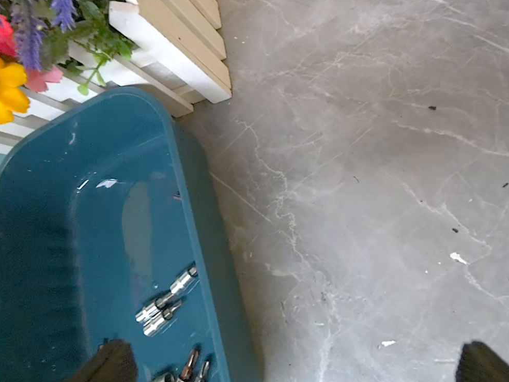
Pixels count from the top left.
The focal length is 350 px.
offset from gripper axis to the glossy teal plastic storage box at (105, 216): 16.5 centimeters left, 9.0 centimeters down.
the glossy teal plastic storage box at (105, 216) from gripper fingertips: 26.7 centimeters.
